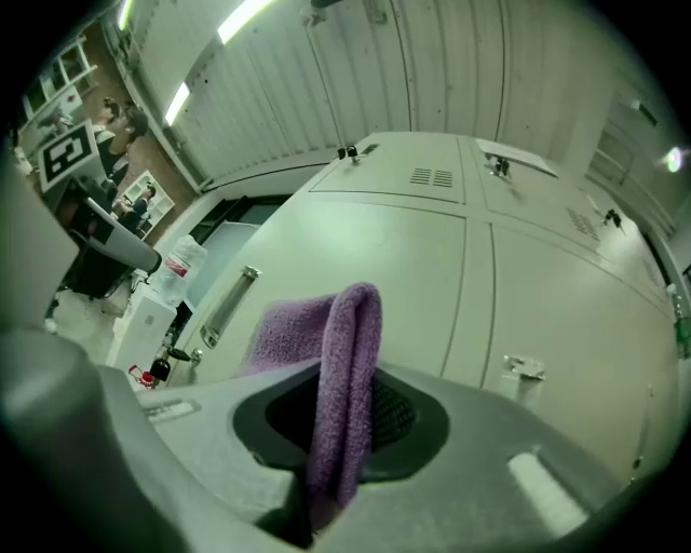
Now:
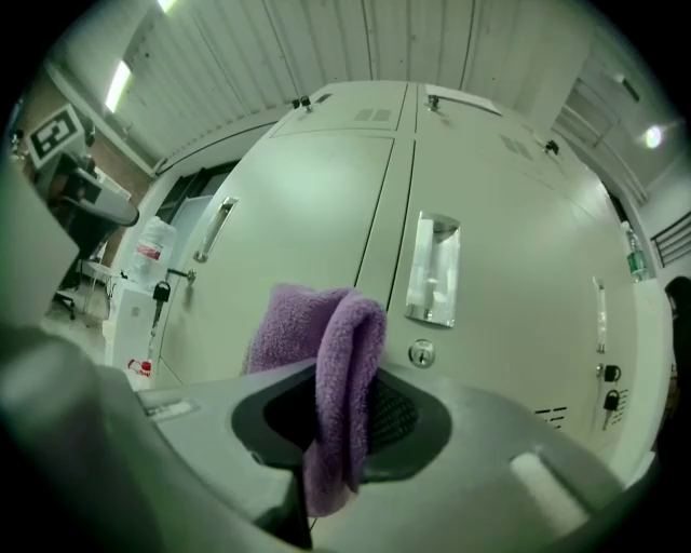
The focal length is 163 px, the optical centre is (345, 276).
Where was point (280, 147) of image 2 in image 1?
[320, 206]
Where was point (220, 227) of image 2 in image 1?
[236, 306]
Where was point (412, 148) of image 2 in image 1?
[490, 232]
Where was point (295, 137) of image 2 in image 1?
[339, 196]
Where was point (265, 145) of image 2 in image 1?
[303, 199]
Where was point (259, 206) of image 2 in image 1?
[286, 296]
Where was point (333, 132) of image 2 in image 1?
[386, 196]
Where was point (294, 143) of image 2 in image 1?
[338, 204]
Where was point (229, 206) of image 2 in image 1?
[250, 278]
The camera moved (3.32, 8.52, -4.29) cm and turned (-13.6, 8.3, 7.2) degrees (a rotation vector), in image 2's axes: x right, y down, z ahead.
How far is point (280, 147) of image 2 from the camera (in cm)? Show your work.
Match in image 1: (320, 206)
Lens distortion: too large to triangulate
Depth by eye ≈ 24.3 cm
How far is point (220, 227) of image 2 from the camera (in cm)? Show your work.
Match in image 1: (236, 306)
Lens distortion: too large to triangulate
Depth by eye ≈ 19.9 cm
